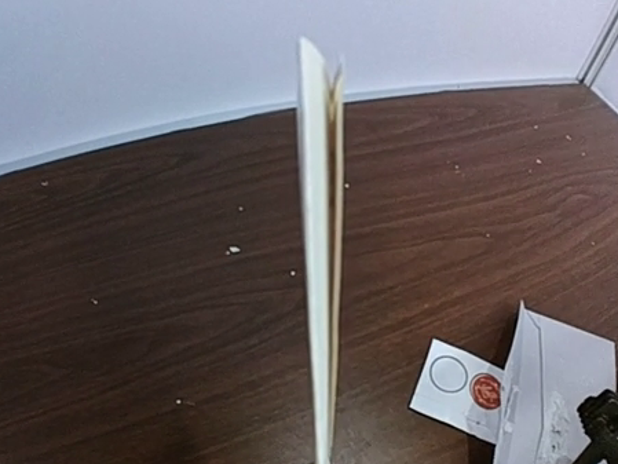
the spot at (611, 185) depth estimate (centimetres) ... 55.5
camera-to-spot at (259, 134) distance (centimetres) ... 50.2
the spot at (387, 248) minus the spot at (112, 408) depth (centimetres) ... 12.8
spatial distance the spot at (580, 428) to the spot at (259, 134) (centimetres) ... 43.5
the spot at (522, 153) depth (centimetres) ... 55.8
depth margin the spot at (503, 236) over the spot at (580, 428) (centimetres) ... 13.1
